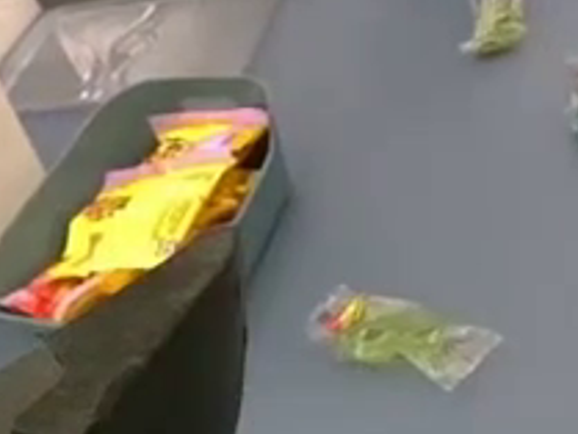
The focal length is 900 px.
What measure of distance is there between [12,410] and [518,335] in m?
0.312

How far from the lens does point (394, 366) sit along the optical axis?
36.8cm

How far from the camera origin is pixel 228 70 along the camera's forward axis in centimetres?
55.4

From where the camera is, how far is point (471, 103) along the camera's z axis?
1.520 ft

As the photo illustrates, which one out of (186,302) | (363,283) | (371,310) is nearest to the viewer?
(186,302)

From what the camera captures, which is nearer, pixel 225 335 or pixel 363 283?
pixel 225 335

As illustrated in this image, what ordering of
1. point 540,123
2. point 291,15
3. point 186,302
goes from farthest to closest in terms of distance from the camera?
1. point 291,15
2. point 540,123
3. point 186,302

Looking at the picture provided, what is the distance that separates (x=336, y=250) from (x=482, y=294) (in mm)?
78

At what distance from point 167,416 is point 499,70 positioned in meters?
0.423

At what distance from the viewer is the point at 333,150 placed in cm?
47.6

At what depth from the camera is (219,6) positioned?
1.883 ft

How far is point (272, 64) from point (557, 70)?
0.180 metres

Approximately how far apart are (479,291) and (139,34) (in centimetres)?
33.4

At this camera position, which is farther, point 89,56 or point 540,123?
point 89,56

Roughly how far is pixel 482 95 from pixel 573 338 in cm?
16.1

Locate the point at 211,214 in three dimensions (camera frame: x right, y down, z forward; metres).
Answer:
(-0.035, -0.002, 0.422)

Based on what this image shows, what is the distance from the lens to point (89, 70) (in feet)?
2.020

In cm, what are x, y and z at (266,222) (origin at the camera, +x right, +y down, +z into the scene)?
(-1.0, 0.2, 43.7)

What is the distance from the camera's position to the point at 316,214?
1.469 ft

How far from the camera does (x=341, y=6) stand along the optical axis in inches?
22.60

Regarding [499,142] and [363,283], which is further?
[499,142]

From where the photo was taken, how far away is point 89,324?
81mm

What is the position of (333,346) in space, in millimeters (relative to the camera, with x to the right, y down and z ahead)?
(19, 54, 385)
